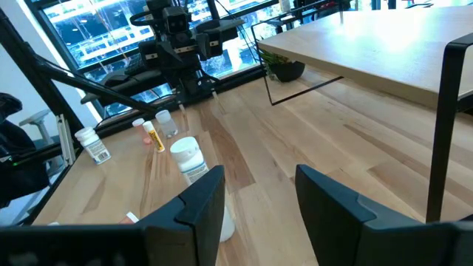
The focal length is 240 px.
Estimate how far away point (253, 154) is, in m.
0.423
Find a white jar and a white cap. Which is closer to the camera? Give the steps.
White jar: at (86, 135), depth ≈ 54.2 cm
White cap: at (185, 148), depth ≈ 33.6 cm
Compare the depths: 33.6 < 54.2
Closer to the camera: white cap
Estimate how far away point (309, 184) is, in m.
0.088
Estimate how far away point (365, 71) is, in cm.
21.2
